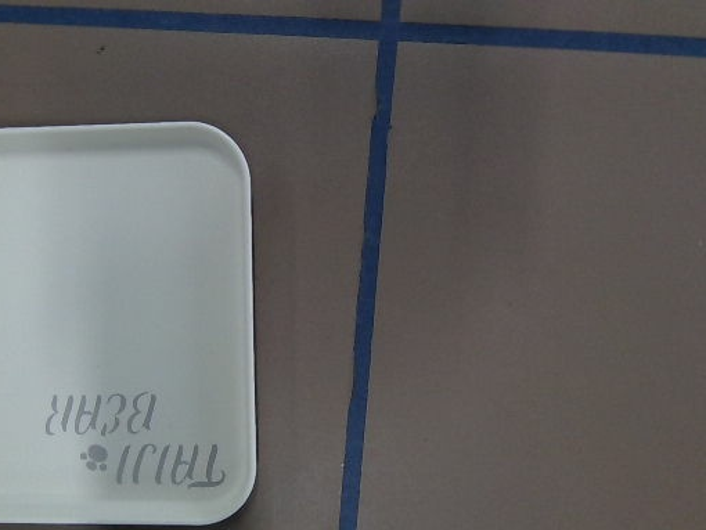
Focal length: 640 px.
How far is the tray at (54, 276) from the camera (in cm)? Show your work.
Physical size ≈ 22.4 cm
Opposite edges: (54, 128), (54, 522)
Size in pixels = 522 - 128 = 394 px
Depth = focal length · physical size / size in pixels = 640 · 22.4 / 394 = 36.4 cm
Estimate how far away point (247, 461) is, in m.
0.363
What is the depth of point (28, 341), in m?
0.368
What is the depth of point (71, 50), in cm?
35.8
